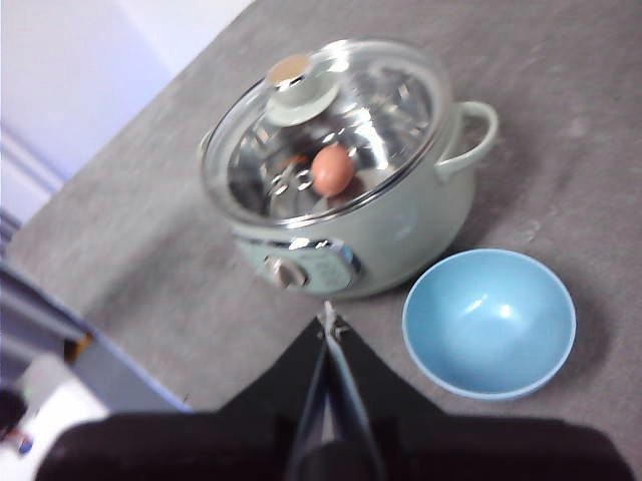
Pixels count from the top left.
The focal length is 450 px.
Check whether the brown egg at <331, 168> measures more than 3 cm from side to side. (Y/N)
Y.

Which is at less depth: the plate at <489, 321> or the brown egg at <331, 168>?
The plate.

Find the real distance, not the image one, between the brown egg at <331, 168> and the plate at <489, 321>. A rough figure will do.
20 cm.

